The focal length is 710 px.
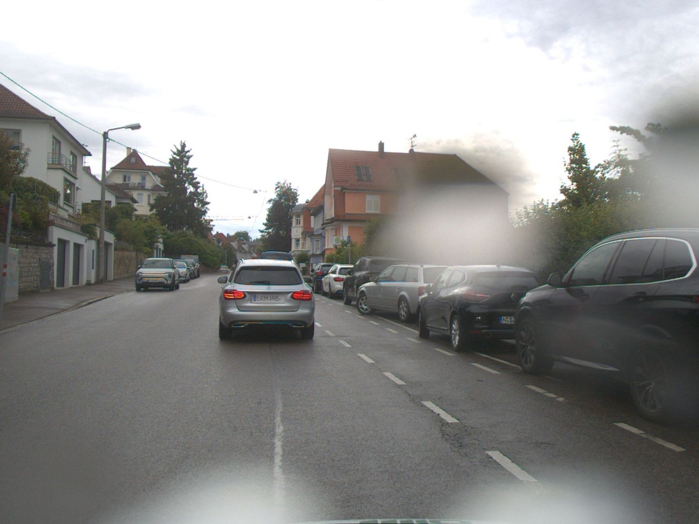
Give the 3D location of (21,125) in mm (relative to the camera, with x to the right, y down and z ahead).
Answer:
(-23804, -9450, 52188)

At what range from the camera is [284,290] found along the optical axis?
12353 millimetres

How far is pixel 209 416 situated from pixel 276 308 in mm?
5732

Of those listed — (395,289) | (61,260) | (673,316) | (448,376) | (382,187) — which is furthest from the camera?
(382,187)

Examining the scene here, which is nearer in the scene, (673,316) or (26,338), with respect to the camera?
(673,316)

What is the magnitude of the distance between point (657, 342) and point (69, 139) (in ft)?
195

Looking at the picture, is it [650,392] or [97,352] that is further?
[97,352]

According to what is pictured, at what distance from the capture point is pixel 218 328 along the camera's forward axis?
14528 millimetres

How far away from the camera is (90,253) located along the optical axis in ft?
128

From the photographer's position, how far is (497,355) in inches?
419

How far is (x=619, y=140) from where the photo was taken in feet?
58.1

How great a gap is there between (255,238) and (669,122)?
11.8m

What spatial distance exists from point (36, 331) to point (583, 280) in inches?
439

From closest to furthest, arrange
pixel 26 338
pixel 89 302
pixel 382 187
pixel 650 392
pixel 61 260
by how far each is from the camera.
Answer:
pixel 650 392
pixel 26 338
pixel 89 302
pixel 61 260
pixel 382 187

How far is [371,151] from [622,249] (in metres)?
68.4

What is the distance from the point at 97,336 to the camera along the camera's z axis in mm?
13851

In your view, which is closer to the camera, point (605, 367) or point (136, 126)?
point (605, 367)

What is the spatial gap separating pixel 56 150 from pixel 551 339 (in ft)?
177

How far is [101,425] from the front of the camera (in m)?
6.41

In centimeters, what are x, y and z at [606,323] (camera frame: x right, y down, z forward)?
(278, 63, 753)

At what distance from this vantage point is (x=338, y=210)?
70.2m

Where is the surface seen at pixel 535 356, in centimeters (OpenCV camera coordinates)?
(250, 122, 941)

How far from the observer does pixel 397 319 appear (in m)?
17.1
